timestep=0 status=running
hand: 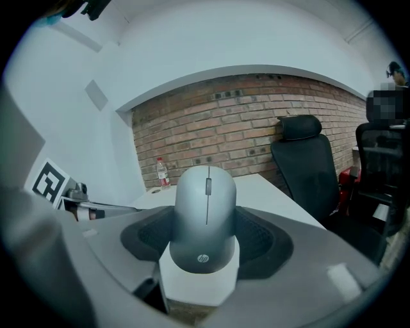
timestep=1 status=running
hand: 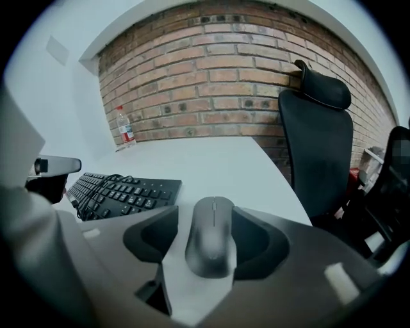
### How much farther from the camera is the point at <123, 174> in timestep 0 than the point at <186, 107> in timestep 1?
18.5 cm

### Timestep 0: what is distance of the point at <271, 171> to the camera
59.4 cm

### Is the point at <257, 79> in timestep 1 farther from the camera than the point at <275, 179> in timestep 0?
No

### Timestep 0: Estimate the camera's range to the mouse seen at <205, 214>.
7.9 cm

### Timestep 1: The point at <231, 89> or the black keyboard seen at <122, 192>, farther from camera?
The point at <231, 89>

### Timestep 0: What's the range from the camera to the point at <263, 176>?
60.8 cm

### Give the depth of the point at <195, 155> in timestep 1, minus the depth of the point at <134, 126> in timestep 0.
-37.5 cm

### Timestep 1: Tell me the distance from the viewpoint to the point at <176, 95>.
37.4 cm

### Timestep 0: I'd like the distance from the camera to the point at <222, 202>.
8.6 cm

